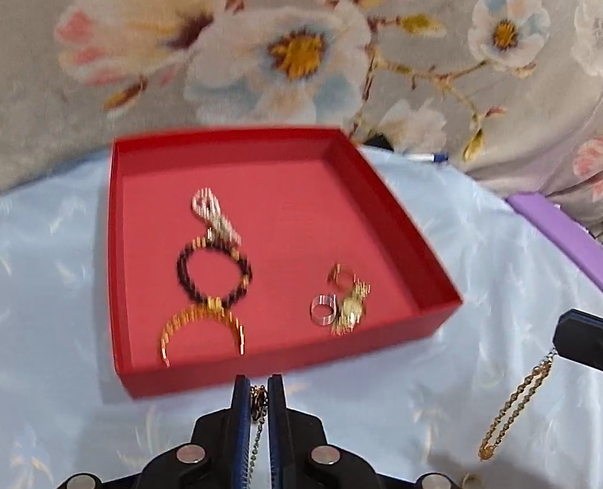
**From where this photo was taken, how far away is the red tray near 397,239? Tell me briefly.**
Close to 31.9 centimetres.

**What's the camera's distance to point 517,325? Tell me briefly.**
Point 517,325 sits about 31.0 centimetres away.

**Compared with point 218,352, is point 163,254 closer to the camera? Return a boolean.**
False

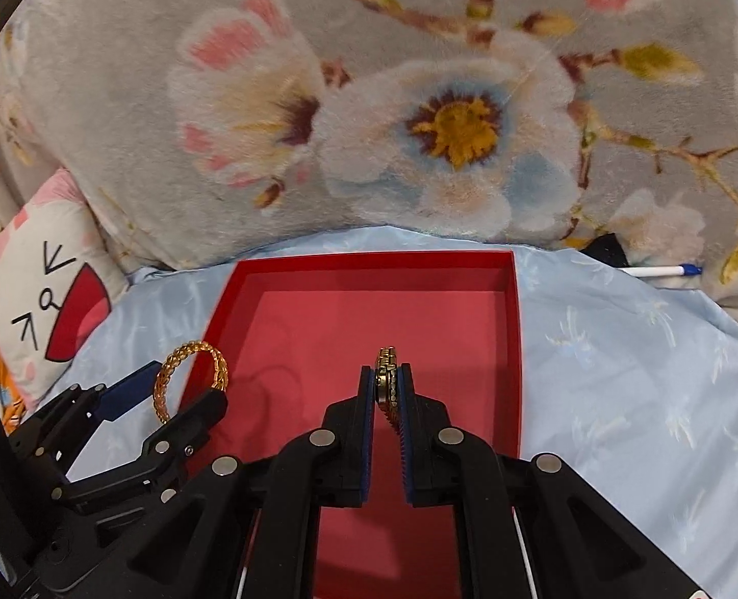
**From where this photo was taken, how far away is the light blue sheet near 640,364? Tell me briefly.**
Close to 16.8 centimetres.

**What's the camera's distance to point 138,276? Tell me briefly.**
Point 138,276 sits about 47.3 centimetres away.

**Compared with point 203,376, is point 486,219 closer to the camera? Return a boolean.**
False

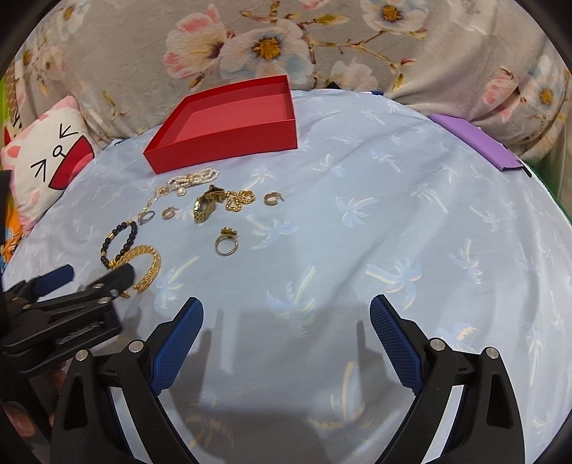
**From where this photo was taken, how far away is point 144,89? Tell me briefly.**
Close to 40.3 centimetres.

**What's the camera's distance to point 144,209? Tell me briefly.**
Point 144,209 sits about 24.6 centimetres away.

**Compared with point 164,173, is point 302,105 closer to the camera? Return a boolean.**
False

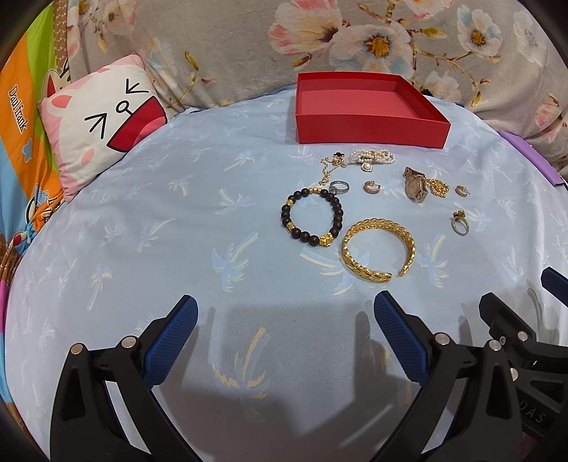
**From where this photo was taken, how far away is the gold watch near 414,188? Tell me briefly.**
Close to 19.0 centimetres.

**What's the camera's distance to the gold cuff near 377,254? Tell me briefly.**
The gold cuff near 377,254 sits about 15.5 centimetres away.

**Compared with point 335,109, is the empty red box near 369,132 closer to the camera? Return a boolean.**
True

